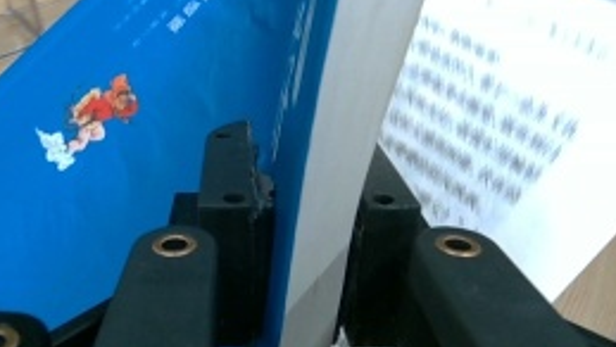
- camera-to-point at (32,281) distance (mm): 163
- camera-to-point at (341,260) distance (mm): 83
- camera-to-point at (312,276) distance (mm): 81
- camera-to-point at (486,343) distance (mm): 59
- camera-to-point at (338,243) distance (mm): 82
